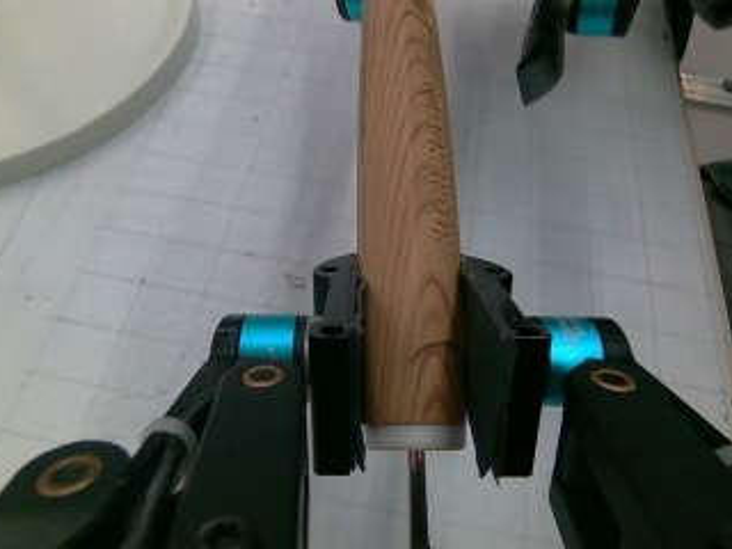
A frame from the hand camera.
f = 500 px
how far is it the surface at (69, 239) to the surface at (90, 277)

2 cm

Estimate, in the real 3D scene, the distance from the surface at (275, 232) to the surface at (536, 122).

13 cm

Estimate how far from the lens the surface at (14, 261) is.

18 cm

Nearer to camera: the surface at (536, 122), or the surface at (632, 378)?

The surface at (632, 378)

Between the surface at (607, 250) and the surface at (14, 261), how far is it?

23 cm

Report the depth value at the surface at (275, 232).

20 cm

